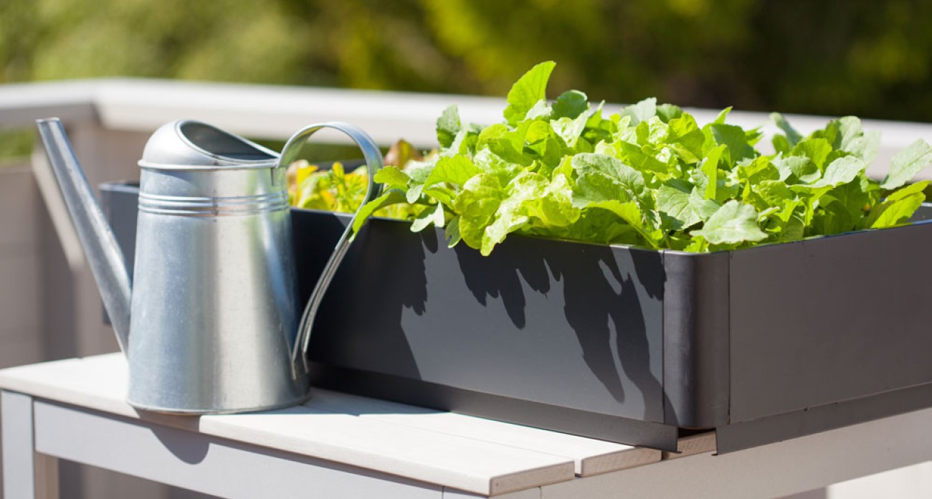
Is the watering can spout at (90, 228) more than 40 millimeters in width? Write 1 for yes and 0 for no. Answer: 0
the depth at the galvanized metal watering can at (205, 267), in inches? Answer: 71.8 inches
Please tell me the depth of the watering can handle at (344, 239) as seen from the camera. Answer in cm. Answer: 180.9 centimeters
